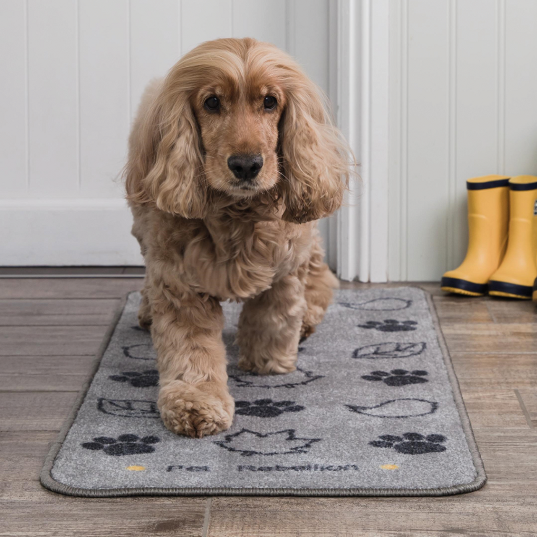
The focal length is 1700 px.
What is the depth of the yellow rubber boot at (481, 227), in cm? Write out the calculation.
Endpoints: (496, 174), (465, 294)
Real size ~ 17.4 cm
Apparent size = sqrt((496 - 465)**2 + (294 - 174)**2) = 124 px
Distance = focal length * real size / apparent size = 1700 * 17.4 / 124 = 238.5 cm
